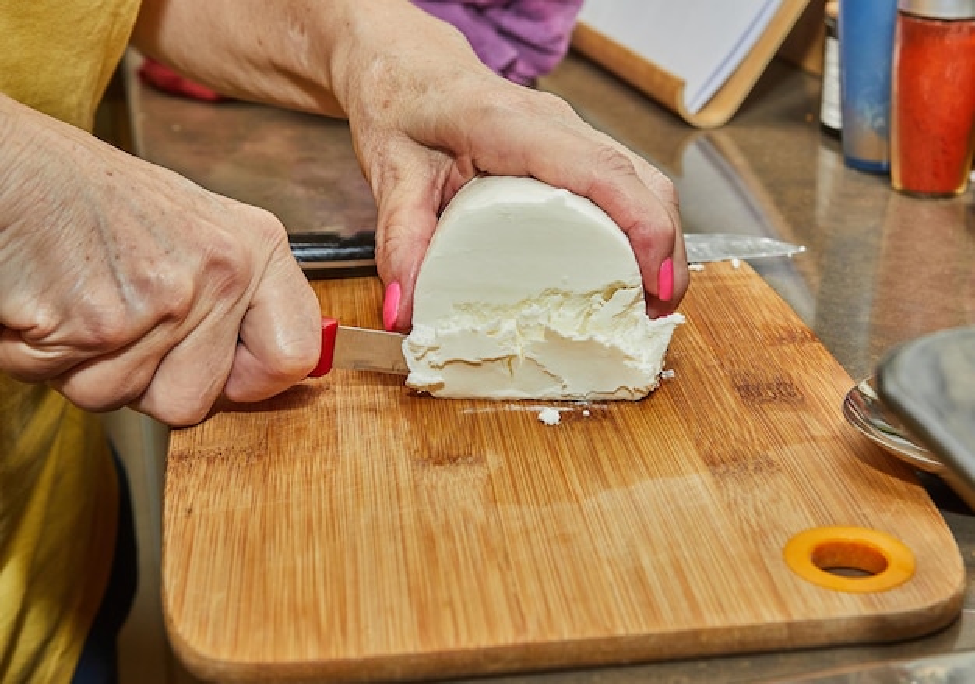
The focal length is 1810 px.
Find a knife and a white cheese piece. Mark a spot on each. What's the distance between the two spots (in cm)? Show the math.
Knife: pixel (363, 250), depth ≈ 75.9 cm
White cheese piece: pixel (531, 301), depth ≈ 66.3 cm
Offset across the image ≈ 7.2 cm
Depth offset = 75.9 - 66.3 = 9.6 cm
Distance = sqrt(offset across the image^2 + depth offset^2) = sqrt(7.2^2 + 9.6^2) = 12.0 cm
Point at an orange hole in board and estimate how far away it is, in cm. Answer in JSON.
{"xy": [849, 558], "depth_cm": 57.9}
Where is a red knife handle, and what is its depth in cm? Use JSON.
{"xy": [326, 348], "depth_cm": 65.2}
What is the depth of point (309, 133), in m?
0.973
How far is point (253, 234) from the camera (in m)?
0.632
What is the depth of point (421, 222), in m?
0.695
